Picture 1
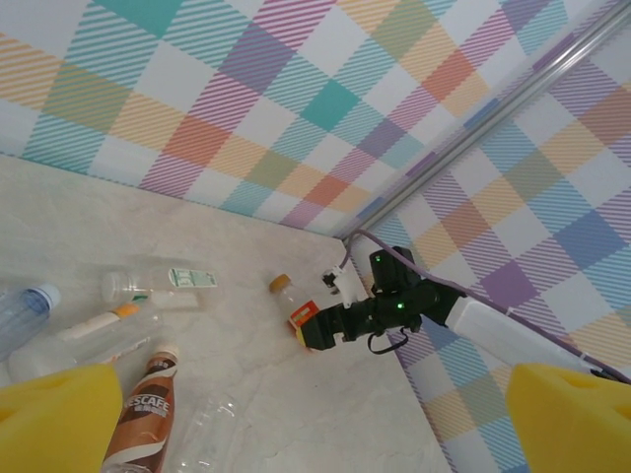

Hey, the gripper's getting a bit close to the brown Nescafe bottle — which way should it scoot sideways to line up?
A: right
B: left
B
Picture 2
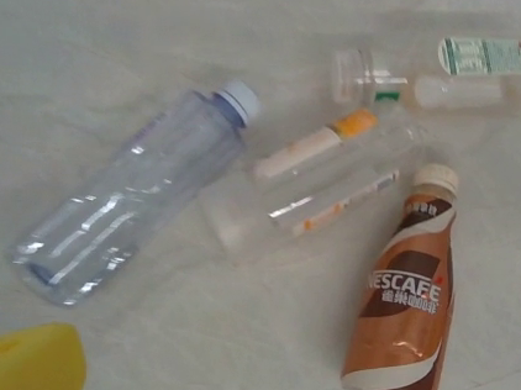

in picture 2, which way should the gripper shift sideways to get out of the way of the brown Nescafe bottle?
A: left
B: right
A
